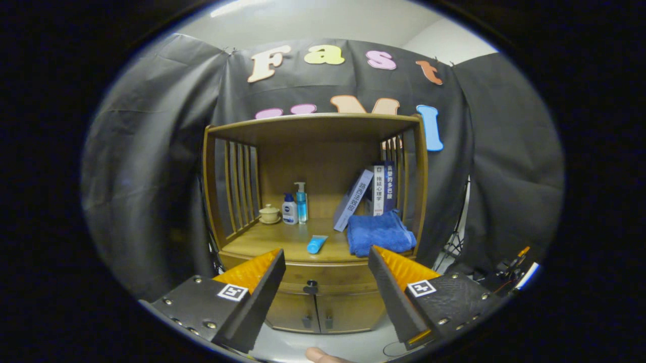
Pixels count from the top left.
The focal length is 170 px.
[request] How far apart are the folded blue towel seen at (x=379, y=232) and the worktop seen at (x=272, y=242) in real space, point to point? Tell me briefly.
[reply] Close to 31.7 centimeters.
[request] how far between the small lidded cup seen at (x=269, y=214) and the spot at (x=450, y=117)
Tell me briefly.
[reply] I get 118.3 centimeters.
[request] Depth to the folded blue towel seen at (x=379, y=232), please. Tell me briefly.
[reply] Its depth is about 39.7 centimeters.
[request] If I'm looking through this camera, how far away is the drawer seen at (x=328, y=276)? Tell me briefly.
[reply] Approximately 35.6 centimeters.
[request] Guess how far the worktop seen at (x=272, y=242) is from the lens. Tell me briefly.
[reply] That's 46.6 centimeters.
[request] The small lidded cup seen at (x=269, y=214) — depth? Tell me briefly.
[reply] Estimated at 60.8 centimeters.
